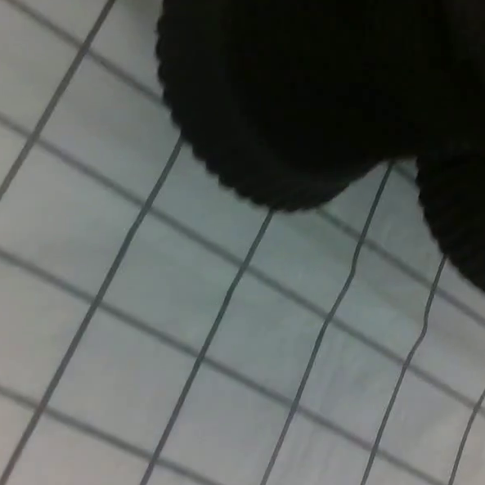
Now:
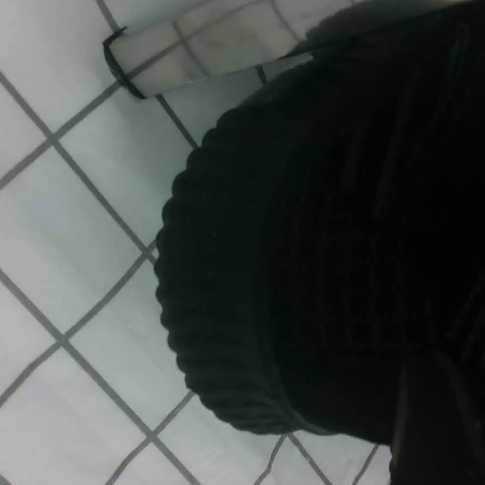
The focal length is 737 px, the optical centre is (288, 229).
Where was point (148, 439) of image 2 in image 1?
[242, 269]
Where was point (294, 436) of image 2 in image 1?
[372, 239]
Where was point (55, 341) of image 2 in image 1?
[140, 209]
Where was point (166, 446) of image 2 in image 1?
[259, 272]
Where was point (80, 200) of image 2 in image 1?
[121, 96]
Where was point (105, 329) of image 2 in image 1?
[178, 190]
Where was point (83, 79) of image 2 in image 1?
[88, 0]
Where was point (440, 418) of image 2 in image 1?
on the gripper
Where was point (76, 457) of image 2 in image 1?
[190, 291]
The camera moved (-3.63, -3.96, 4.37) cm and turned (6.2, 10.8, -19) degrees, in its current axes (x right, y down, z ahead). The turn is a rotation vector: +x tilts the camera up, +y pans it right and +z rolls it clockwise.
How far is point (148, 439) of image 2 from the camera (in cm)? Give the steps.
Match in image 1: (242, 269)
Lens distortion: small
Without the rotation = (242, 269) rotated by (-6.2, -10.8, 19) degrees = (76, 310)
Shift in y = 310 - 439 = -129 px
Pixels from centre = 310 - 229 = 81 px
Depth = (focal length * move down - pixels from centre * move ahead) / shift = (737 * (-3.96) - 81 * 4.37) / (-129) = (-2918.52 - 353.97) / (-129) = -3272.49 / (-129) = 25.4 cm
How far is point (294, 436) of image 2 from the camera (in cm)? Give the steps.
Match in image 1: (372, 239)
Lens distortion: small
Without the rotation = (372, 239) rotated by (-6.2, -10.8, 19) degrees = (214, 322)
Shift in y = 322 - 436 = -114 px
Pixels from centre = 322 - 229 = 93 px
Depth = (focal length * move down - pixels from centre * move ahead) / shift = (737 * (-3.96) - 93 * 4.37) / (-114) = (-2918.52 - 406.41) / (-114) = -3324.93 / (-114) = 29.2 cm
